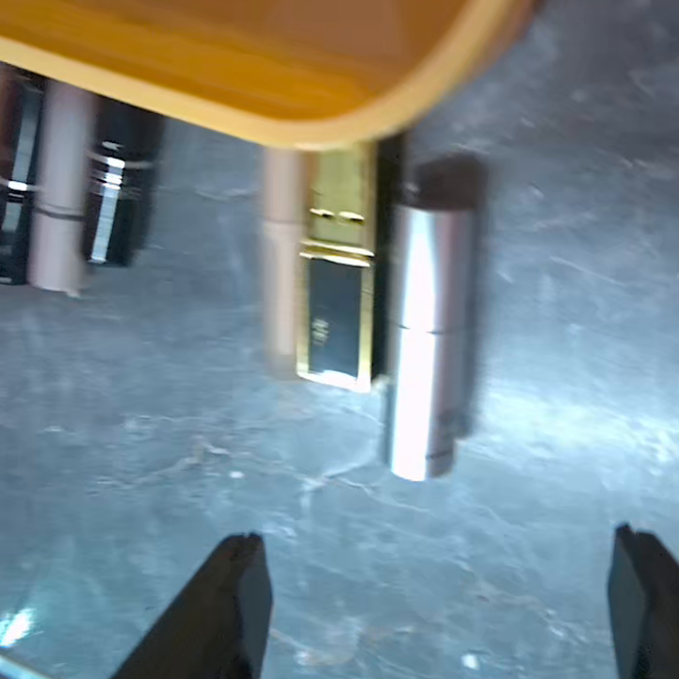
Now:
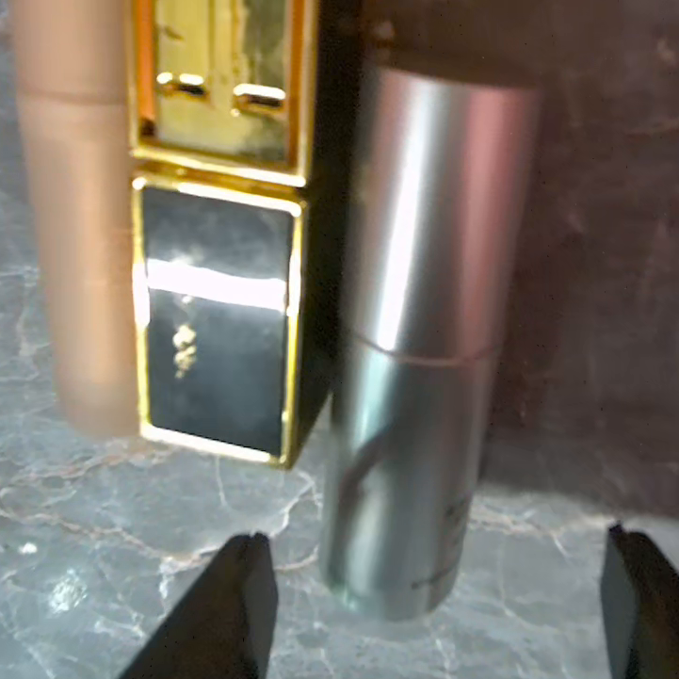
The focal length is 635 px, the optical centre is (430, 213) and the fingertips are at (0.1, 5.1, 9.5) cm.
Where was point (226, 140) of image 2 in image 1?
[341, 237]
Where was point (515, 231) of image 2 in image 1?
[466, 274]
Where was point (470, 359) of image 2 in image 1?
[447, 332]
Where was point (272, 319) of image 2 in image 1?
[357, 315]
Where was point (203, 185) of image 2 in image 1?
[331, 256]
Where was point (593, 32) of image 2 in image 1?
[502, 185]
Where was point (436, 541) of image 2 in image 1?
[437, 432]
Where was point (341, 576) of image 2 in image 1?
[390, 459]
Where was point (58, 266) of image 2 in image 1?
[269, 297]
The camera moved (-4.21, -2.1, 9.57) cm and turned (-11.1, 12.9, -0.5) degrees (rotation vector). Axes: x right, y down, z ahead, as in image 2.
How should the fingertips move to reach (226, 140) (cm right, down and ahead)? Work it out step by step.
Same point in image 1: (341, 237)
Lens distortion: small
Corrected for the turn = (341, 237) rotated by (11.1, -12.9, 0.5) degrees = (186, 109)
Disparity in x = 186 - 226 = -40 px
Pixels from centre = 186 - 430 = -244 px
Depth = (focal length × move right - pixels from centre × move ahead) / disparity = (635 × (-4.21) - (-244) × 9.57) / (-40) = (-2673.35 - (-2335.08)) / (-40) = -338.27 / (-40) = 8.5 cm
Right of the camera = (x - centre x) × depth / focal length = (226 - 430) × 8.5 / 635 = -2.7 cm
Down from the camera = (y - centre y) × depth / focal length = (140 - 213) × 8.5 / 635 = -1.0 cm
Offset = (right, down, depth) - fingertips = (-2.7, -1.0, 8.5) - (0.1, 5.1, 9.5) = (-2.8, -6.1, -1.0) cm
Between the fingers? no
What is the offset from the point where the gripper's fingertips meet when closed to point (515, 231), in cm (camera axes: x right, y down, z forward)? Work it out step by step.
Same point in image 1: (466, 274)
Lens distortion: small
Corrected for the turn = (466, 274) rotated by (11.1, -12.9, 0.5) degrees = (322, 150)
Disparity in x = 322 - 515 = -193 px
Pixels from centre = 322 - 430 = -108 px
Depth = (focal length × move right - pixels from centre × move ahead) / disparity = (635 × (-4.21) - (-108) × 9.57) / (-193) = (-2673.35 - (-1033.56)) / (-193) = -1639.79 / (-193) = 8.5 cm
Right of the camera = (x - centre x) × depth / focal length = (515 - 430) × 8.5 / 635 = 1.1 cm
Down from the camera = (y - centre y) × depth / focal length = (231 - 213) × 8.5 / 635 = 0.2 cm
Offset = (right, down, depth) - fingertips = (1.1, 0.2, 8.5) - (0.1, 5.1, 9.5) = (1.0, -4.9, -1.0) cm
Between the fingers? no
